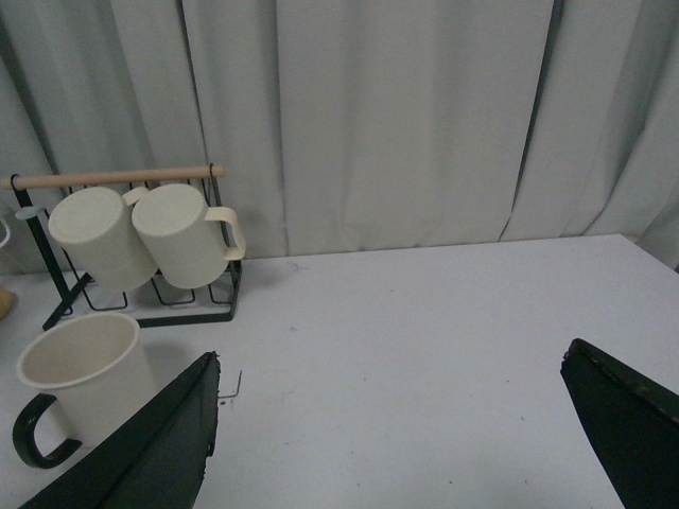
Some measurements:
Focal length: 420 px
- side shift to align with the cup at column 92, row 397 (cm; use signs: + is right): -20.6
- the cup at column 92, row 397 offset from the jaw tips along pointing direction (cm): 15.8
